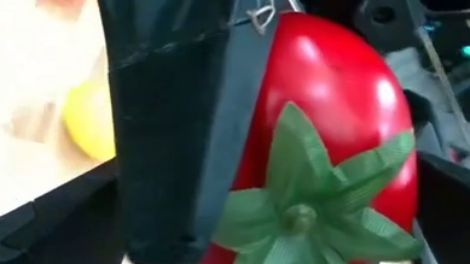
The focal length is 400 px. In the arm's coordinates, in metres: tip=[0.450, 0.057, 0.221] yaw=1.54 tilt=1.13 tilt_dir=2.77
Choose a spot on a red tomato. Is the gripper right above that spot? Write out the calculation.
Red tomato: at (328, 74)
Spot straight below the gripper: (286, 173)
Error right in the image ≈ -0.020 m, ignoring height (the point only appears right of the landing spot because of the viewpoint)
Error up in the image ≈ -0.001 m
Image right, in the arm's axes = (cos(yaw), sin(yaw)) = (cos(1.54), sin(1.54)) = (0.031, 1.000)
Image up, in the arm's axes = (-sin(yaw), cos(yaw)) = (-1.000, 0.031)
Move = error right × image right + error up × image up = -0.020 × (0.031, 1.000) + (-0.001) × (-1.000, 0.031) = (0.000, -0.020) m
New position = tip + move = (0.450, 0.057) + (0.000, -0.020) = (0.450, 0.037) m
Distance to move = √(0.000² + (-0.020)²) = 0.02000 m
Lined up (within 0.02 m)? 0.02000 ≥ 0.02, so no
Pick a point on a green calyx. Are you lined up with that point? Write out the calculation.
Green calyx: at (301, 227)
Spot straight below the gripper: (286, 173)
Error right in the image ≈ -0.018 m, ignoring height (the point only appears right of the landing spot because of the viewpoint)
Error up in the image ≈ -0.027 m
Image right, in the arm's axes = (cos(yaw), sin(yaw)) = (cos(1.54), sin(1.54)) = (0.031, 1.000)
Image up, in the arm's axes = (-sin(yaw), cos(yaw)) = (-1.000, 0.031)
Move = error right × image right + error up × image up = -0.018 × (0.031, 1.000) + (-0.027) × (-1.000, 0.031) = (0.026, -0.019) m
New position = tip + move = (0.450, 0.057) + (0.026, -0.019) = (0.476, 0.038) m
Distance to move = √(0.026² + (-0.019)²) = 0.032 m
Lined up (within 0.02 m)? 0.032 ≥ 0.02, so no
